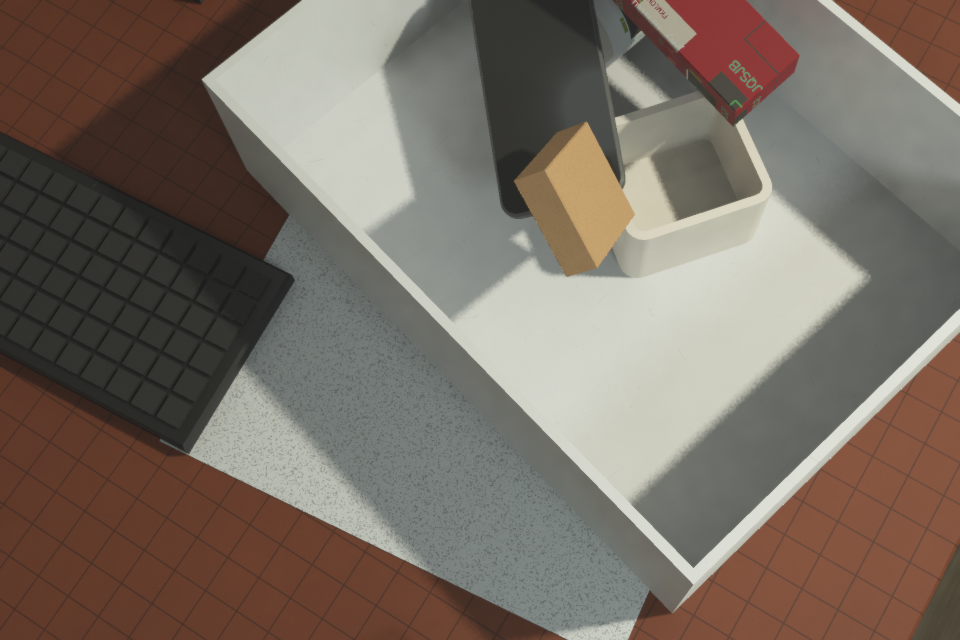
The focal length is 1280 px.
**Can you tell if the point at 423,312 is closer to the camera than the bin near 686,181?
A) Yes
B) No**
A

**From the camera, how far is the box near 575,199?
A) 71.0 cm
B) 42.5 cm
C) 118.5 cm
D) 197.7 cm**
A

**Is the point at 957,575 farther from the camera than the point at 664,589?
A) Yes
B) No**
A

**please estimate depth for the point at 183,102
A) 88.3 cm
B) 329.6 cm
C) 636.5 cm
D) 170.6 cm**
A

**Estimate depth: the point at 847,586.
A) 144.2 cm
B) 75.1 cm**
B

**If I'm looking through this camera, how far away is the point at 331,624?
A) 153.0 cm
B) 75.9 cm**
B

